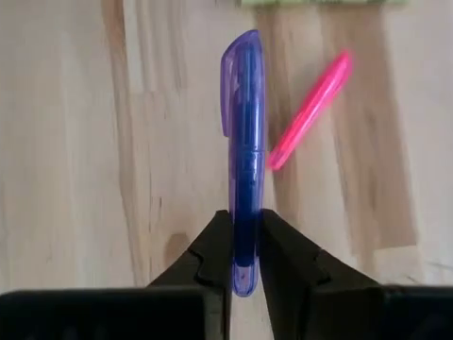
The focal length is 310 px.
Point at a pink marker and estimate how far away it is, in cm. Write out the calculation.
Location: (311, 107)
Opposite edges: (270, 167), (350, 54)
Size in the image = sqrt((350 - 270)^2 + (167 - 54)^2) = 138 px
Actual size ≈ 9.1 cm
Depth = focal length * actual size / size in the image = 310 * 9.1 / 138 = 20.4 cm
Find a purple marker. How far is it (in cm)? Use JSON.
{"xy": [244, 123], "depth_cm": 9.2}
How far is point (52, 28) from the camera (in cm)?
20.8
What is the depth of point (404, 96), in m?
0.201
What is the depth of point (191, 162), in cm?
19.9
